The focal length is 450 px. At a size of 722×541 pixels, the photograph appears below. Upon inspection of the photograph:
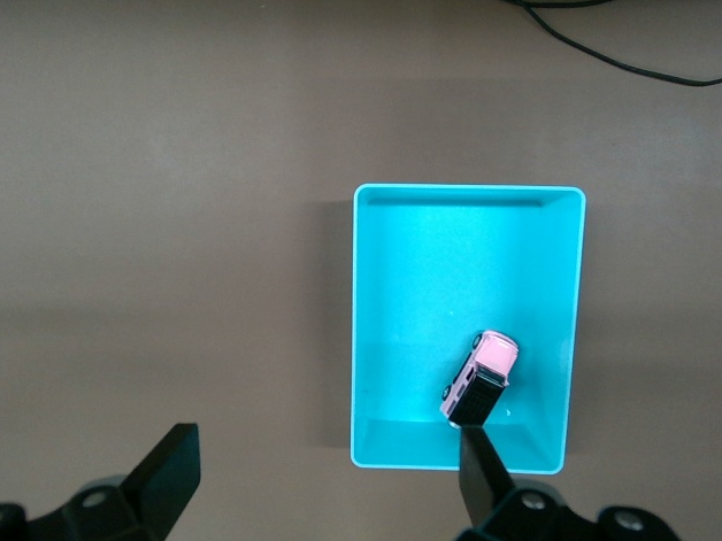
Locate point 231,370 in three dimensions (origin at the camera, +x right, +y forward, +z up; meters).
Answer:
(-0.176, 0.605, -0.136)

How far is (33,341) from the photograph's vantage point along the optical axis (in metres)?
0.616

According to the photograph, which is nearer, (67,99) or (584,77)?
(584,77)

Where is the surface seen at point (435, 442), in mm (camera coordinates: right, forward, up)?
(93, 556, -217)

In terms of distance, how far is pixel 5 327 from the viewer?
0.615 metres

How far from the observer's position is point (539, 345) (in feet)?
1.814

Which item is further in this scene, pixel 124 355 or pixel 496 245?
pixel 124 355

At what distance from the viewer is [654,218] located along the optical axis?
0.548m

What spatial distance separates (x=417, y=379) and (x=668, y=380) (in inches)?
12.87

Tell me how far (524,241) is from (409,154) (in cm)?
18.3

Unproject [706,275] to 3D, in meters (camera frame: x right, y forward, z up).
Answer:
(0.436, 0.553, -0.006)

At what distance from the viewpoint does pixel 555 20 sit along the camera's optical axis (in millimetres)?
525

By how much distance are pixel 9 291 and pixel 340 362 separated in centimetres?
46.5

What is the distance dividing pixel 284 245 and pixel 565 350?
0.360m

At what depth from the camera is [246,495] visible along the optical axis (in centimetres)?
62.9

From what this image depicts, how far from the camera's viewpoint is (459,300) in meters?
0.576

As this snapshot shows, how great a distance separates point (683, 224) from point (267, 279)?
53.1 centimetres

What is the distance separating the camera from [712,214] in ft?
1.782

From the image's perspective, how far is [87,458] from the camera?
2.083 ft
